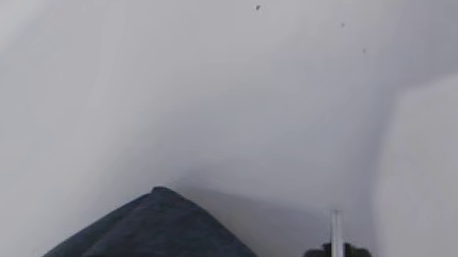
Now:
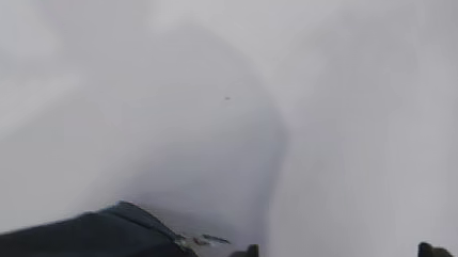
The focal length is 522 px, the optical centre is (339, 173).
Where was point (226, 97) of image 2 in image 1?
[281, 21]
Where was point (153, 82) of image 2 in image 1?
[164, 12]
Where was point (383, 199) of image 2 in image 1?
out of view
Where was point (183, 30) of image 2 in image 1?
out of view
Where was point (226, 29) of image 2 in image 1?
out of view
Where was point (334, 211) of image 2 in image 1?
out of view
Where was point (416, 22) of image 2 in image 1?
out of view
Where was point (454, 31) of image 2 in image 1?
out of view
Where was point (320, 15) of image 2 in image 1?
out of view
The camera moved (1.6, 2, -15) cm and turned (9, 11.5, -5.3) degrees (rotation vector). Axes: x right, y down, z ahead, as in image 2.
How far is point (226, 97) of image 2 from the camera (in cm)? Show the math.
Same point in image 1: (281, 21)
Lens distortion: small
With the camera's turn undone = (281, 21) rotated by (-9, -11.5, 5.3) degrees = (186, 93)
Parallax in x = 186 - 226 = -40 px
Pixels from centre = 186 - 339 = -153 px
Depth = (focal length * move right - pixels from centre * move ahead) / parallax = (522 * 1.6 - (-153) * (-15)) / (-40) = (835.2 - 2295) / (-40) = -1459.8 / (-40) = 36.5 cm
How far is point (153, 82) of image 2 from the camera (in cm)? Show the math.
Same point in image 1: (164, 12)
Lens distortion: small
With the camera's turn undone = (164, 12) rotated by (-9, -11.5, 5.3) degrees = (60, 67)
Parallax in x = 60 - 153 = -93 px
Pixels from centre = 60 - 339 = -279 px
Depth = (focal length * move right - pixels from centre * move ahead) / parallax = (522 * 1.6 - (-279) * (-15)) / (-93) = (835.2 - 4185) / (-93) = -3349.8 / (-93) = 36.0 cm
